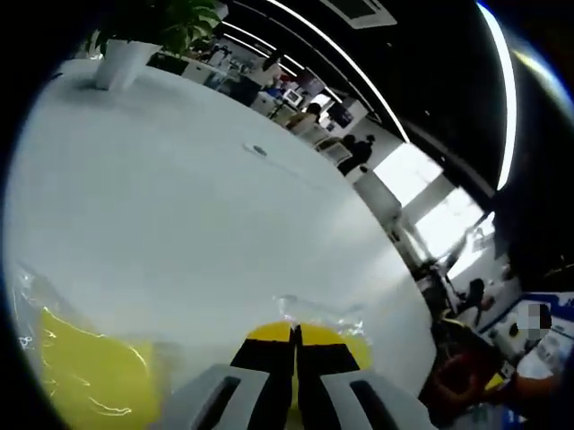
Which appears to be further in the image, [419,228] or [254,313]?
[419,228]

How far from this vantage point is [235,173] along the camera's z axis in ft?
0.911

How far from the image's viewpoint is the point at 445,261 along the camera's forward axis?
707 mm

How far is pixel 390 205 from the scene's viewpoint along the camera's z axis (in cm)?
143.9

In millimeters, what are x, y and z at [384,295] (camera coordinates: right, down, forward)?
(187, 132, 361)

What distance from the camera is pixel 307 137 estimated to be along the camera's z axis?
2341 millimetres

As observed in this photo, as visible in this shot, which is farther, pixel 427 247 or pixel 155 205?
pixel 427 247

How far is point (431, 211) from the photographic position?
12.473 ft

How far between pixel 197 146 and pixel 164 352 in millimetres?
287

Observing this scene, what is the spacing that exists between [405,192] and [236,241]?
5239mm

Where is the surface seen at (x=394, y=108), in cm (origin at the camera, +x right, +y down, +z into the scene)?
(251.6, -322.5, 365.1)

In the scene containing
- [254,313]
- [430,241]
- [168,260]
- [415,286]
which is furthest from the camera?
[430,241]

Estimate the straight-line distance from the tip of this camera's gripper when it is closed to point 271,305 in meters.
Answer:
0.051

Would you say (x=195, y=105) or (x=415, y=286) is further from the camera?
(x=415, y=286)

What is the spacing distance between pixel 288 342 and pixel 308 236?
8.88 inches

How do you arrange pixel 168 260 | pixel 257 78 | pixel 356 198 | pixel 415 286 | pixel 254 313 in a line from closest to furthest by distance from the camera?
pixel 168 260
pixel 254 313
pixel 415 286
pixel 356 198
pixel 257 78

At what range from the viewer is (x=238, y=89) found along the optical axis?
73.20 inches

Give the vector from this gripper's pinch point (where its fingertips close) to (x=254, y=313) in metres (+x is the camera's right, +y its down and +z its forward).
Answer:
(-0.034, 0.018, 0.026)

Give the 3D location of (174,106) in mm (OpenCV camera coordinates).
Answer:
(-277, -288, 289)

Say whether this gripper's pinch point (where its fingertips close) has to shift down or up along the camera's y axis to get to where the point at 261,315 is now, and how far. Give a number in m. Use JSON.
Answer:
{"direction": "down", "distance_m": 0.021}

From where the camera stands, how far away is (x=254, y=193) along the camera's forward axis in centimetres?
27.6

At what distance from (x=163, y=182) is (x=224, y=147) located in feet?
0.597

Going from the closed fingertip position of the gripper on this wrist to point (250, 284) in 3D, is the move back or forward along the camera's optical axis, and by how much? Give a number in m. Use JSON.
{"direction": "forward", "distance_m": 0.044}

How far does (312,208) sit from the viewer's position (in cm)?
39.4

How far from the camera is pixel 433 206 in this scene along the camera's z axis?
12.446ft

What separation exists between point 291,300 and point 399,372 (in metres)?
0.237

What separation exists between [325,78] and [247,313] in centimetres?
736.2
